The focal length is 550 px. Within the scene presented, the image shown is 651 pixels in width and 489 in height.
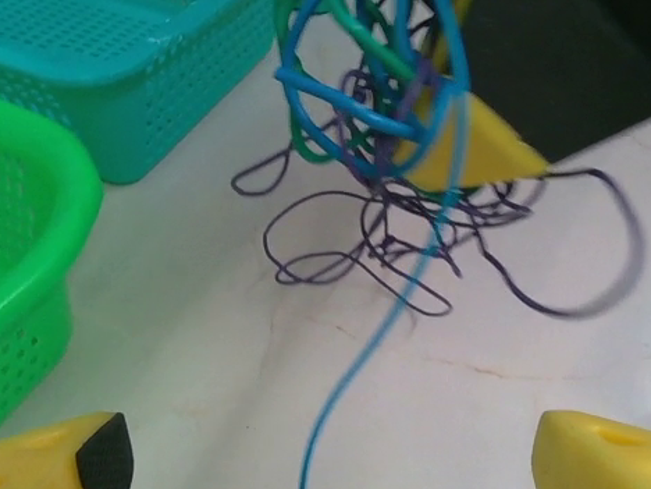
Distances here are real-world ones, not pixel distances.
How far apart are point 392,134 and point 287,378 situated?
0.562 feet

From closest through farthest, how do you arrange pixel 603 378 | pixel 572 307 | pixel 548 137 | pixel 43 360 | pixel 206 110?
pixel 548 137 → pixel 43 360 → pixel 603 378 → pixel 572 307 → pixel 206 110

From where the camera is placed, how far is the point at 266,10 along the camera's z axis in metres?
0.39

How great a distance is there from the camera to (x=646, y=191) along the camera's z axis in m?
0.36

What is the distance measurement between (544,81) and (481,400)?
6.97 inches

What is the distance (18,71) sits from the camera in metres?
0.24

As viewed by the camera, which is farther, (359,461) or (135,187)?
(135,187)

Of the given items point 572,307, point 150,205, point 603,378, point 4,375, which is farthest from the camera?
point 150,205

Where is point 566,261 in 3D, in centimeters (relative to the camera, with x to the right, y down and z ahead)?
(14.0, 1.0, 31.8)

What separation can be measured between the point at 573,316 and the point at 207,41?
0.26 m

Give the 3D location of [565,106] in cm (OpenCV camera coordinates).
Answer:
(5.5, -3.2, 12.5)

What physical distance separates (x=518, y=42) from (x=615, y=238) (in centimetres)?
25.4

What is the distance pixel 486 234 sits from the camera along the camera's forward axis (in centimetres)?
32.9

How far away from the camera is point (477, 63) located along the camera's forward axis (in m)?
0.12

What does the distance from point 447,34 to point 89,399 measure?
22.1cm

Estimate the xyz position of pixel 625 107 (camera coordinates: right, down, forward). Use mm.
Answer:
(68, -31, 124)

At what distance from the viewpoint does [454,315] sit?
0.29m

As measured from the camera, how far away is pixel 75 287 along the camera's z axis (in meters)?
0.29

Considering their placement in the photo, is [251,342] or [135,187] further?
[135,187]

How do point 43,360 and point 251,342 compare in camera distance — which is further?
point 251,342

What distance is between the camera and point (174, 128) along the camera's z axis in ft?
1.14

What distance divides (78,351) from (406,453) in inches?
6.40

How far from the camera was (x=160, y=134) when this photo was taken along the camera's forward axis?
33.1cm
